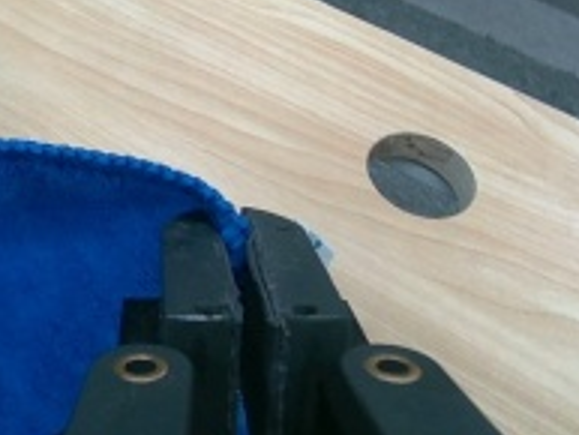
The camera sees point 427,28 at a depth of 136 cm.
The range from the camera to point 499,406 is 25 cm.
The Euclidean distance from point 319,310 to point 499,406 measures 20 cm.
